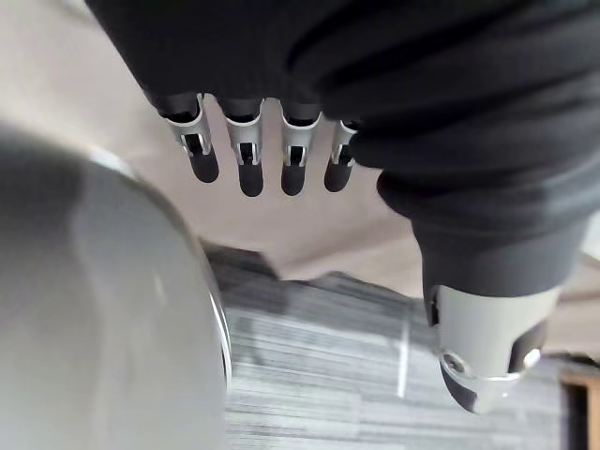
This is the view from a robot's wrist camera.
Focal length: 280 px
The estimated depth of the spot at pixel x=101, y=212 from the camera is 212 millimetres.
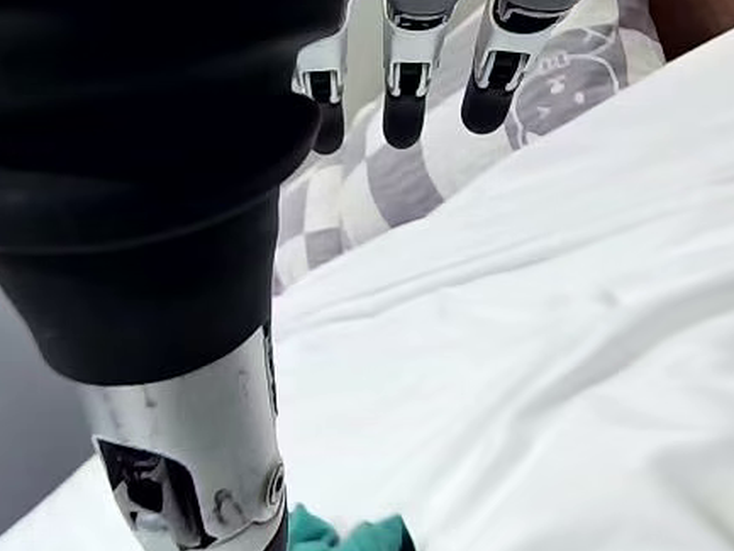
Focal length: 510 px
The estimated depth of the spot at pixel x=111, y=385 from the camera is 61 millimetres.
